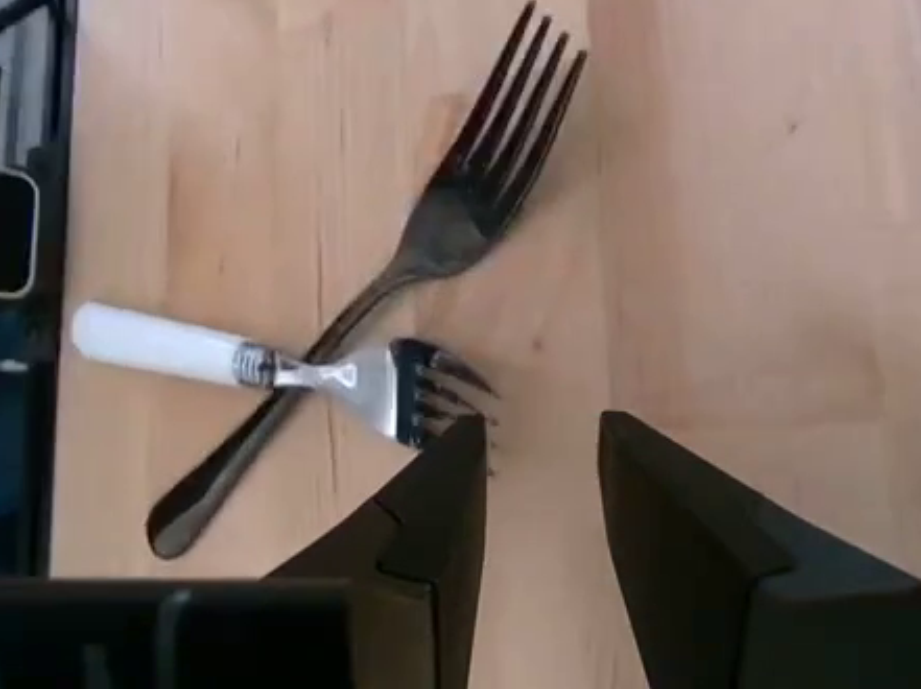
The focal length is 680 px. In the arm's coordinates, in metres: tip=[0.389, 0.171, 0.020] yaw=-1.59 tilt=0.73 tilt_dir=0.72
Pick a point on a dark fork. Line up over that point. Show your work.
Dark fork: at (387, 276)
Where the gripper would land: (607, 433)
Error right in the picture ≈ -0.053 m
Error up in the picture ≈ 0.036 m
Picture right, in the arm's axes = (cos(yaw), sin(yaw)) = (cos(-1.59), sin(-1.59)) = (-0.019, -1.000)
Picture up, in the arm's axes = (-sin(yaw), cos(yaw)) = (1.000, -0.019)
Move = error right × picture right + error up × picture up = -0.053 × (-0.019, -1.000) + 0.036 × (1.000, -0.019) = (0.037, 0.052) m
New position = tip + move = (0.389, 0.171) + (0.037, 0.052) = (0.426, 0.223) m
Length of the move = √(0.037² + 0.052²) = 0.064 m
Lined up already (within 0.02 m)? 0.064 ≥ 0.02, so no
